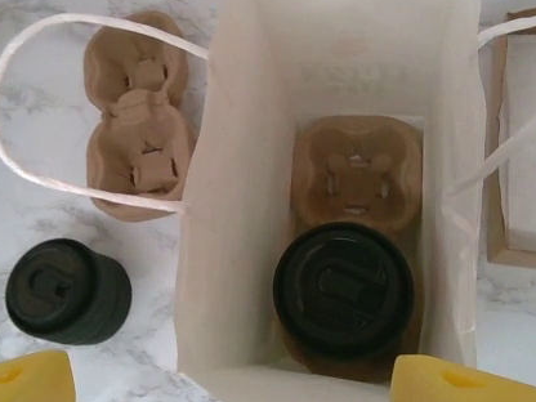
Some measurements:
1. From the camera's perspective, is 'to the left of the takeout coffee' a wrong description of where the empty cardboard cup carrier is?
no
2. First claim: the empty cardboard cup carrier is closer to the camera than the takeout coffee. Second claim: the takeout coffee is closer to the camera than the empty cardboard cup carrier. Which should be accepted, the second claim or the first claim?
the second claim
3. After rotating the picture a whole turn, is the takeout coffee on the left or right of the empty cardboard cup carrier?
right
4. If the takeout coffee and the empty cardboard cup carrier were slid sideways until both sat on one line of sight from the camera, which would be hidden behind the other, the empty cardboard cup carrier or the takeout coffee?
the empty cardboard cup carrier
